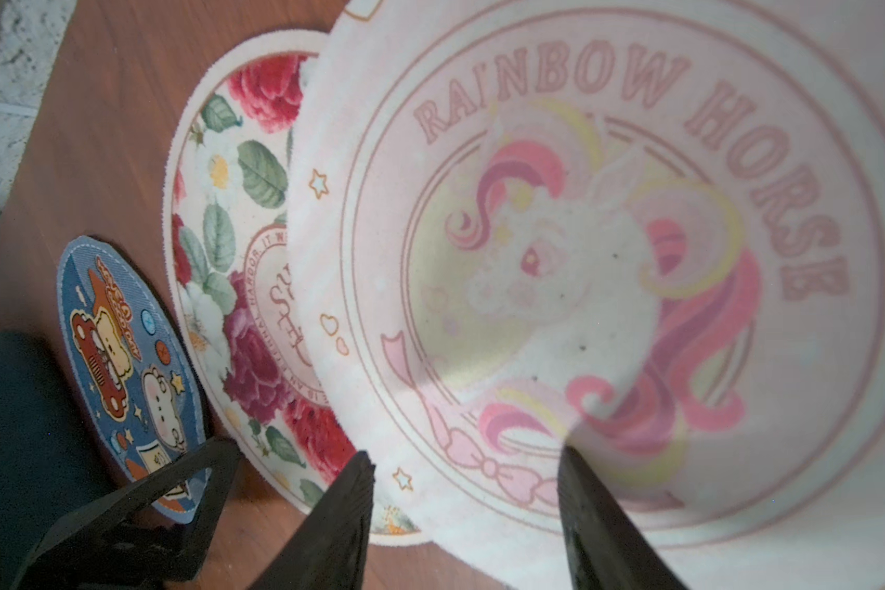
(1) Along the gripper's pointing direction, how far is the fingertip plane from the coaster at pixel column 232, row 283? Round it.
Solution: Close to 3 inches.
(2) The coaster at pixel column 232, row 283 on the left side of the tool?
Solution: Yes
